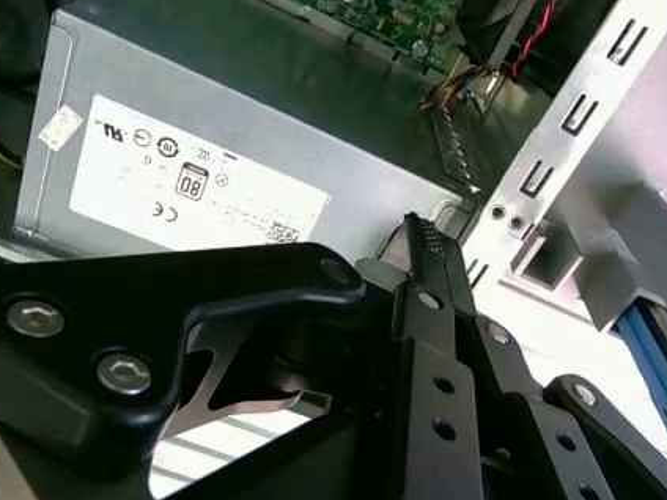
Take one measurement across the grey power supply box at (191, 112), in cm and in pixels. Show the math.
Actual size ≈ 14.5 cm
Opposite edges: (36, 111), (425, 115)
Apparent size = sqrt((425 - 36)^2 + (115 - 111)^2) = 389 px
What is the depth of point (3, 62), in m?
0.323
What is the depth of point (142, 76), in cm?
18.5
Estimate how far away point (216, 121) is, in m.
0.192
